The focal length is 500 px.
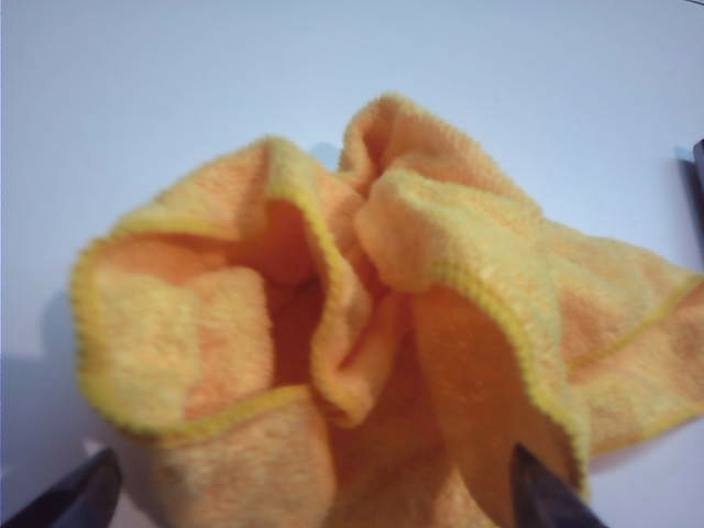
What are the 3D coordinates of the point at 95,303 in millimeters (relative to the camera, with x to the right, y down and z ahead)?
(-53, 8, 100)

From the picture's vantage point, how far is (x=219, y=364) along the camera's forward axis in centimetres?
10.8

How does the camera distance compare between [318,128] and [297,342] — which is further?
[318,128]

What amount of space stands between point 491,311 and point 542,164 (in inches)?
7.16

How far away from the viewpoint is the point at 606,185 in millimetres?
265

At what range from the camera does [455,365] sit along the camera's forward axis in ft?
0.395

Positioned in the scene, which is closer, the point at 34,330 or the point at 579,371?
the point at 34,330

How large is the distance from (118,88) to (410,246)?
0.149m

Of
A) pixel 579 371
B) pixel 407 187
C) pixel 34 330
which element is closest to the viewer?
pixel 407 187

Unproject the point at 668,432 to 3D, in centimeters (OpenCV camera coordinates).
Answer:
(12.7, 7.0, 20.8)

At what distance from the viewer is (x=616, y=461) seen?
195 millimetres

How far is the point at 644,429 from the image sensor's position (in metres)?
0.180

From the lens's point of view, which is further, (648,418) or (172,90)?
(172,90)

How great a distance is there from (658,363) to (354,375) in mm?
148

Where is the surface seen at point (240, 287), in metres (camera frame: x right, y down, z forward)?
(-0.030, 0.006, 0.125)

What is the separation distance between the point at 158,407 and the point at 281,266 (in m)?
0.062

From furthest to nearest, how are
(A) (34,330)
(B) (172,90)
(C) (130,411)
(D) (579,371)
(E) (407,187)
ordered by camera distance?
(B) (172,90) → (D) (579,371) → (A) (34,330) → (E) (407,187) → (C) (130,411)

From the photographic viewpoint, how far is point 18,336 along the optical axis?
14.9 centimetres

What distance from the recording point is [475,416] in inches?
4.70

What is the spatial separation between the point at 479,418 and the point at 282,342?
76mm

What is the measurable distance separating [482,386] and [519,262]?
0.029 metres

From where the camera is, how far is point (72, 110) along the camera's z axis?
0.188 m

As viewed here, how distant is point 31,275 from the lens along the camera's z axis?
158 millimetres
